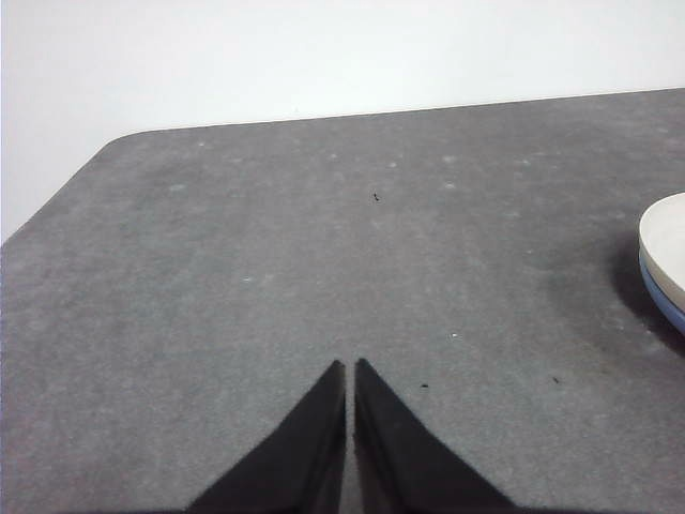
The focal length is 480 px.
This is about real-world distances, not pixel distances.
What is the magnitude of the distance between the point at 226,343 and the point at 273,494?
25.4 centimetres

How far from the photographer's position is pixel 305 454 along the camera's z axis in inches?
3.12

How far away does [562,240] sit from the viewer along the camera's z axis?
394 mm

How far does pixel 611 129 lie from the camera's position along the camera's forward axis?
60.2 centimetres

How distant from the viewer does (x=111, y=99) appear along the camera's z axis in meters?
0.671

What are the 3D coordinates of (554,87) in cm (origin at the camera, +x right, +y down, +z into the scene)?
(30.0, -25.0, 71.8)

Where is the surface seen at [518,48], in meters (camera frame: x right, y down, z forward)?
(0.235, -0.292, 0.683)

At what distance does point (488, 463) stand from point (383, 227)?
0.238 m

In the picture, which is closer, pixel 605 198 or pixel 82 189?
pixel 605 198

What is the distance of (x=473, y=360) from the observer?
0.287 meters

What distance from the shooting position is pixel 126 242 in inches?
17.09

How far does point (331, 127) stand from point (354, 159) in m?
0.124

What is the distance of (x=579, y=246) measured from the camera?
0.384 m

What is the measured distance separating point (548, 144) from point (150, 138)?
524 millimetres

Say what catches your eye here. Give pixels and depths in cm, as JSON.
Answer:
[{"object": "white plate", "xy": [666, 245], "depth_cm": 33.4}, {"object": "blue plate", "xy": [664, 305], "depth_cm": 28.3}]

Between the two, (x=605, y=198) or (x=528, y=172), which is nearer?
(x=605, y=198)

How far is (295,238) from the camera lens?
0.422 metres

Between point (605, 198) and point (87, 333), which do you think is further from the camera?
point (605, 198)
